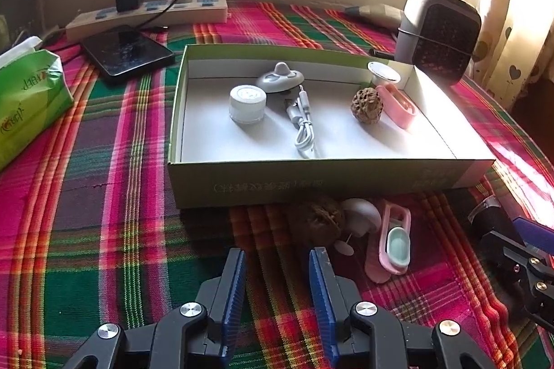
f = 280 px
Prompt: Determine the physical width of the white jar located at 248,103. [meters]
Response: 0.026 m

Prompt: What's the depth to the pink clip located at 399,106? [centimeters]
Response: 22.6 cm

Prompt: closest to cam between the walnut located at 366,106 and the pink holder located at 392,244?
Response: the pink holder

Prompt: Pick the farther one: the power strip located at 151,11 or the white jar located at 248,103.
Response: the power strip

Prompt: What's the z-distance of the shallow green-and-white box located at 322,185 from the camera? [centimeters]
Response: 15.4 cm

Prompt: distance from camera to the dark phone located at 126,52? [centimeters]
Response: 24.9 cm

